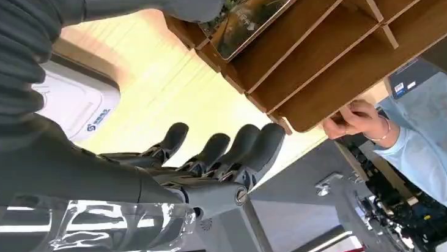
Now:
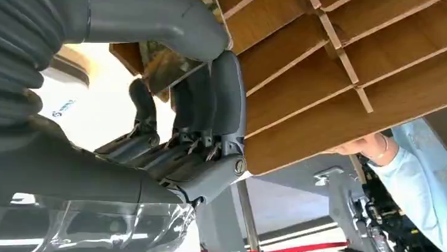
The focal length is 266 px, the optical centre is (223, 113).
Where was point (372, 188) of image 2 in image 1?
[376, 183]
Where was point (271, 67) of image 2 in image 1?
[307, 21]
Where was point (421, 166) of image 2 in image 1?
[425, 140]
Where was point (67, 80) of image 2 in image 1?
[101, 87]
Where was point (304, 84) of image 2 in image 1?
[335, 36]
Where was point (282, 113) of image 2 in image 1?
[321, 65]
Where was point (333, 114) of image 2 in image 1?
[363, 61]
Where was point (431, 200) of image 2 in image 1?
[442, 170]
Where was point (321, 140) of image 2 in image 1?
[359, 84]
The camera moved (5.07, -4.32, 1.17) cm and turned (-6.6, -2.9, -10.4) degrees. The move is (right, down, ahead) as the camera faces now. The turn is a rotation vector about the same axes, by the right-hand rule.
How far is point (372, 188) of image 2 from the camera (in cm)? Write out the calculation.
Match in image 1: (376, 183)
Lens distortion: small
Corrected for the turn = (376, 183) rotated by (6.6, 2.9, 10.4) degrees = (377, 180)
Disparity in y = 180 - 188 = -8 px, too small to triangulate
Depth by eye ≈ 195.9 cm
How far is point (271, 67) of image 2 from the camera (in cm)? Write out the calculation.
Match in image 1: (307, 21)
Lens distortion: small
Corrected for the turn = (307, 21) rotated by (6.6, 2.9, 10.4) degrees = (345, 3)
Disparity in x = 345 - 271 = 74 px
Pixels from centre = 345 - 223 = 122 px
Depth = (focal length * move right - pixels from centre * move ahead) / disparity = (266 * 5.07 - 122 * 1.17) / 74 = (1348.62 - 142.74) / 74 = 1205.88 / 74 = 16.3 cm
